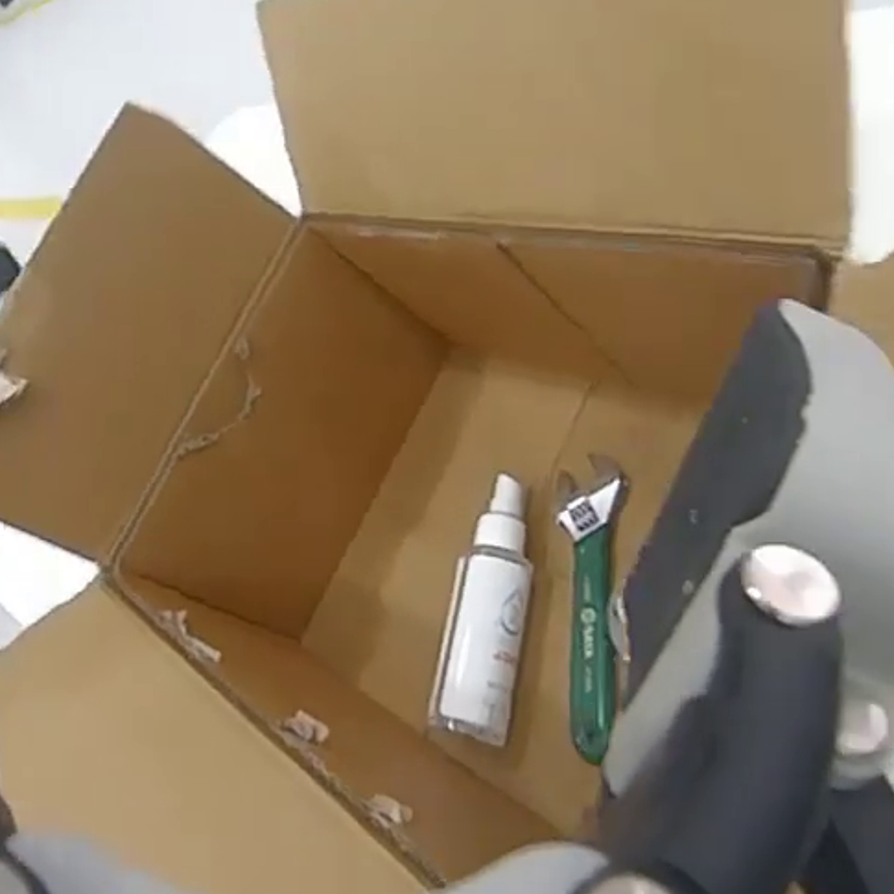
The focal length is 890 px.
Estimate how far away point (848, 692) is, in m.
0.083
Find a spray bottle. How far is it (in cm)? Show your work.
Position in the image: (487, 611)
Edge pixels: (466, 736), (515, 478)
Apparent span = √((515 - 466)² + (736 - 478)²) = 263 px
True span ≈ 13.8 cm
Depth = focal length × true span / apparent span = 890 × 13.8 / 263 = 46.7 cm
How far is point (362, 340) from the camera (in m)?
0.549
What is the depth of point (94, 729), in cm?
37.9
